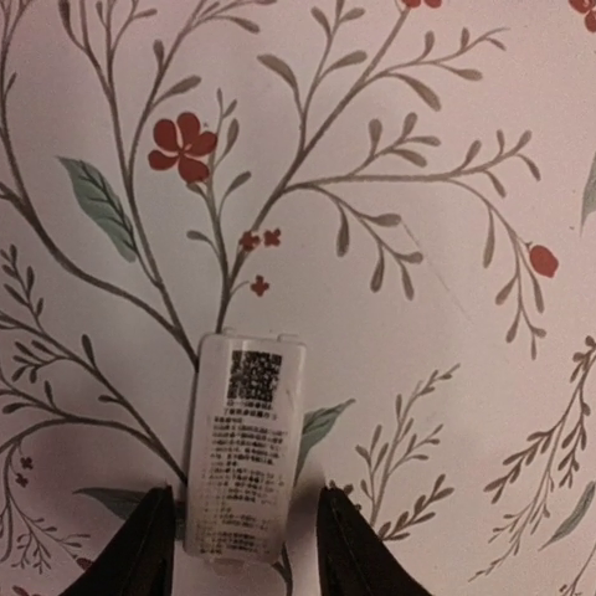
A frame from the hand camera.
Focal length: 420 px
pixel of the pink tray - Not in the image
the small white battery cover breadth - 25 mm
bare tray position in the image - No bare tray visible
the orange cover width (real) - No orange cover in view
